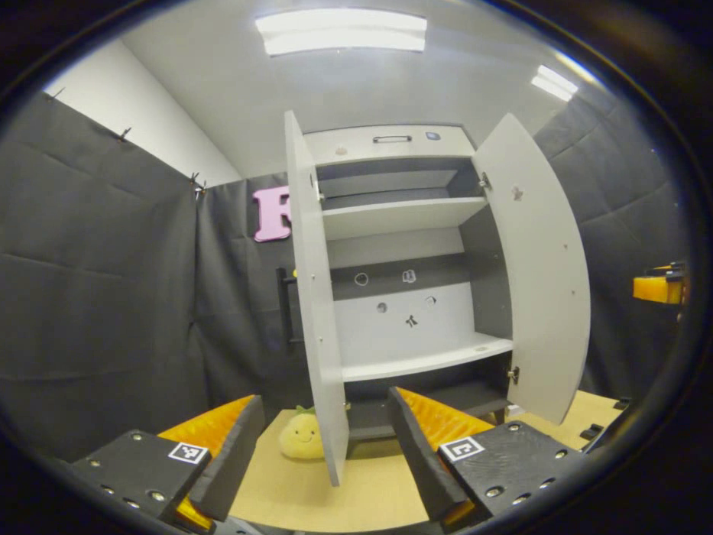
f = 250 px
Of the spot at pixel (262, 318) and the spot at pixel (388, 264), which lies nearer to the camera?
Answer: The spot at pixel (388, 264) is the nearer one.
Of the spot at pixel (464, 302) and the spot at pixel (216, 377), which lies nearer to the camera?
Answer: The spot at pixel (464, 302) is the nearer one.
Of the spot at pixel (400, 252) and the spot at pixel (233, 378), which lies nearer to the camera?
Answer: The spot at pixel (400, 252) is the nearer one.
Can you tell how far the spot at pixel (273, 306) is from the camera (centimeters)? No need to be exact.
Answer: The depth is 68 cm.
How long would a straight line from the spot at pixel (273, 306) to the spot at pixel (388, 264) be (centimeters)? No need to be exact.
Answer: roughly 37 cm
